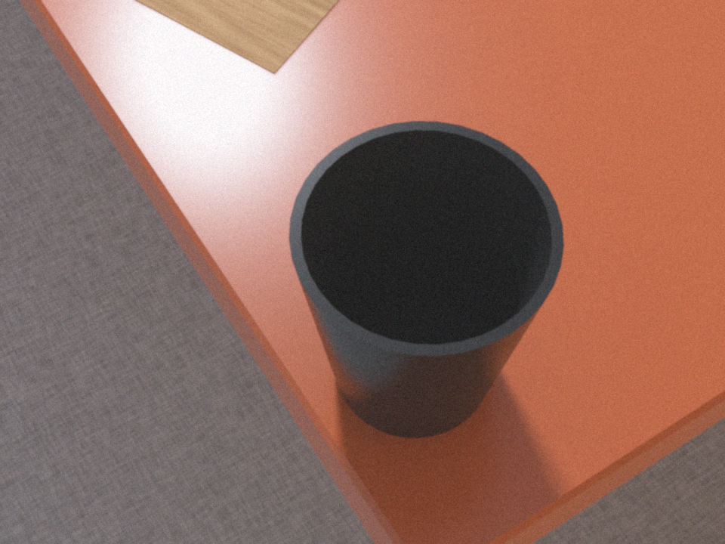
Q: Camera distance of the cup at pixel (423, 268)? Round it.
A: 36 cm
Q: Compute the norm of the vector from the cup at pixel (423, 268) to the surface at (359, 139). Round it.
A: 6 cm
Q: Distance of the surface at (359, 139) from the lens? Round it.
A: 31 cm
Q: The surface at (516, 187) from the surface at (616, 462), distance? Round it.
A: 9 cm
Q: Which is at less depth: the surface at (575, 307) or the surface at (516, 187)?
A: the surface at (516, 187)
Q: What's the straight distance from the surface at (160, 25) over to the surface at (376, 540)? Round it.
A: 20 cm
